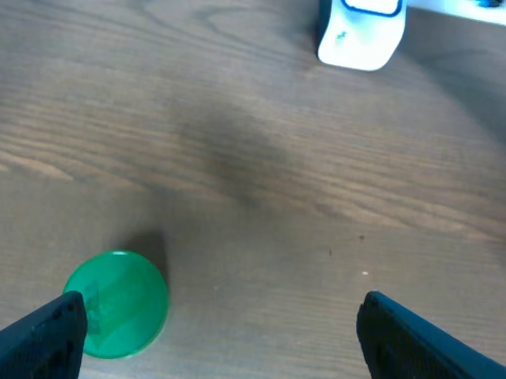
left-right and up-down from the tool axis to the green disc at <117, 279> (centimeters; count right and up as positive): -6, -7
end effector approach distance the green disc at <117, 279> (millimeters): 94
